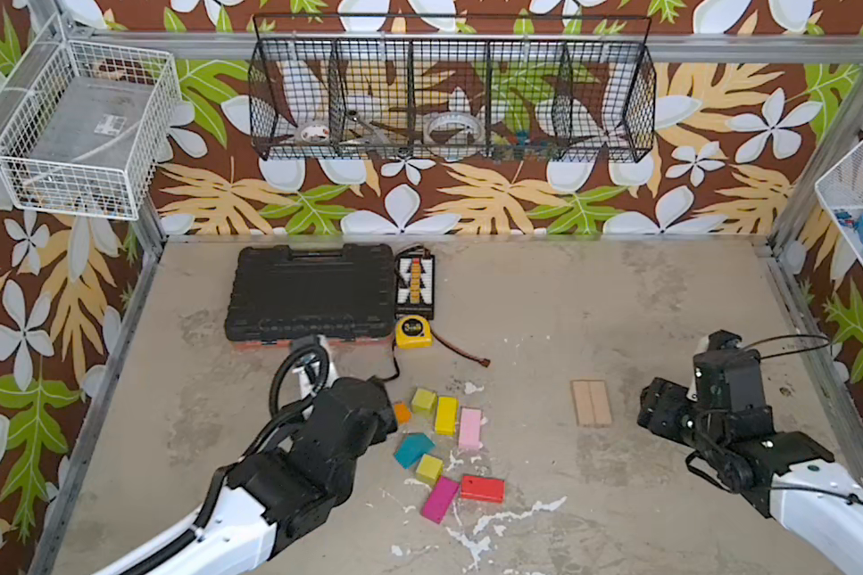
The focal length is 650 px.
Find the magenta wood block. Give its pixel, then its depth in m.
(436, 505), 0.904 m
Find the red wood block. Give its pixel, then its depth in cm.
(485, 489), 92.0 cm
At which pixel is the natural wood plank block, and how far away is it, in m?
(592, 405), 0.990 m
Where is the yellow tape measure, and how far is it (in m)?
(412, 331), 1.070 m
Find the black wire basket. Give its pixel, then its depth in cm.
(339, 86), 98.2 cm
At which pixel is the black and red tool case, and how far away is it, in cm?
(280, 297), 109.8 cm
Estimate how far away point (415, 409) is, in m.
0.99
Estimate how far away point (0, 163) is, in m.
0.76
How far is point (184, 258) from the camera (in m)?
1.22
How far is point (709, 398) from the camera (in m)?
0.69
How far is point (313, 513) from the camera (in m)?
0.59
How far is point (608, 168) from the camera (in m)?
1.15
